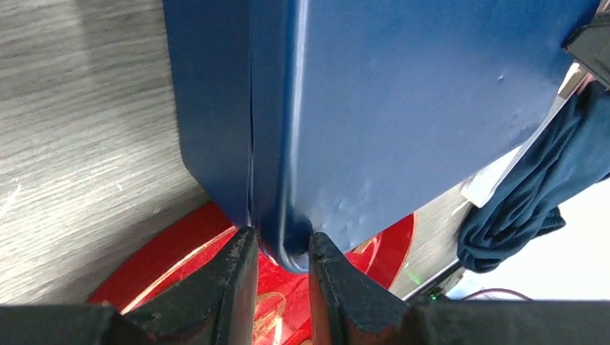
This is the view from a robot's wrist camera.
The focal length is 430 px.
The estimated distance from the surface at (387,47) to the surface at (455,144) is 7.9 centimeters.
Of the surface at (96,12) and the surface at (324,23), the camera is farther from the surface at (96,12).
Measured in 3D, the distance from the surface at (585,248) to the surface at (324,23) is 80.3 centimeters.
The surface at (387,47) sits 12.0 centimeters from the camera.
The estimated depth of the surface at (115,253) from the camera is 18.9 centimeters.
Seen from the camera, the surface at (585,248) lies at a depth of 72.9 centimeters.
